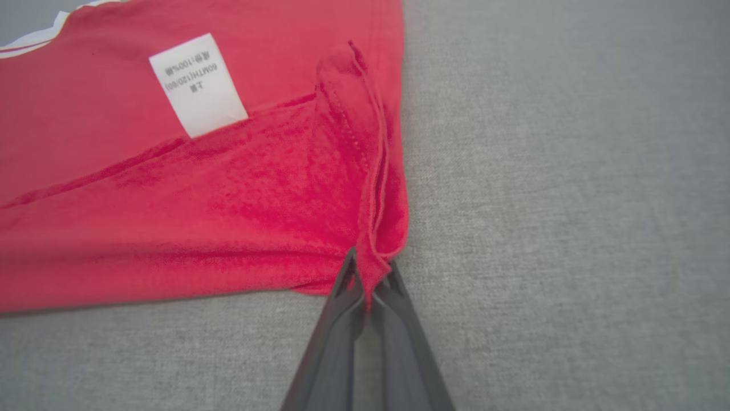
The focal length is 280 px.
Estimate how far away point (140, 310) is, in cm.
10.5
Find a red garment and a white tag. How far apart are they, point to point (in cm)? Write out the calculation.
Red garment: pixel (150, 214), depth ~ 11.1 cm
White tag: pixel (189, 66), depth ~ 10.1 cm
Offset in the image plane ~ 5.8 cm
Depth offset = 11.1 - 10.1 = 1.0 cm
Straight-line distance = sqrt(offset in the image plane**2 + depth offset**2) = sqrt(5.8**2 + 1.0**2) = 5.9 cm
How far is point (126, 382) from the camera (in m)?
0.095
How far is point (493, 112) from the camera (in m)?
0.116
